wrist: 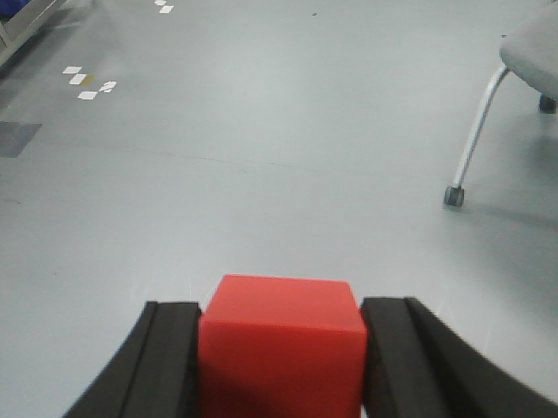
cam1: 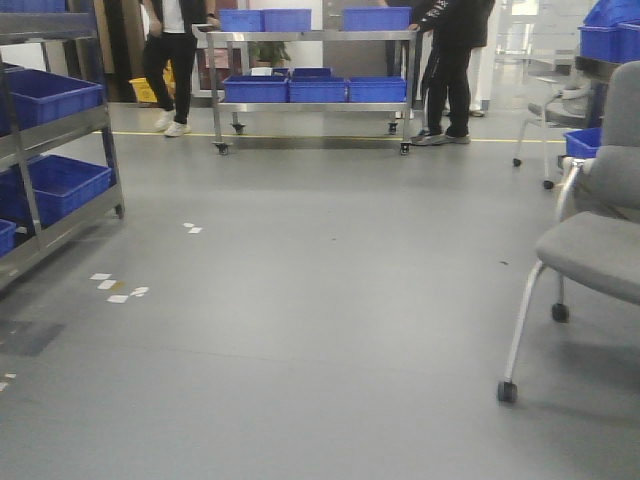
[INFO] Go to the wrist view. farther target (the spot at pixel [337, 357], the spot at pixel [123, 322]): the spot at pixel [123, 322]
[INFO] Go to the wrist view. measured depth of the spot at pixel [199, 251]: 1.328 metres
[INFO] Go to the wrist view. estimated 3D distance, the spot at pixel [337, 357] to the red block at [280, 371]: 0.012 metres
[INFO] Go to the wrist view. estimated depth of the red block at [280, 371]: 0.105 metres
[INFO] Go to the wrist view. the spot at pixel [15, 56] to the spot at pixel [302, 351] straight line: 2.487 metres
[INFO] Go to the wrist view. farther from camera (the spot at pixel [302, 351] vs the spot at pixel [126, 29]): the spot at pixel [126, 29]
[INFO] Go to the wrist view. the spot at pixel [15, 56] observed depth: 2.186 metres
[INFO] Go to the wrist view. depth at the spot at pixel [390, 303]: 0.112 metres
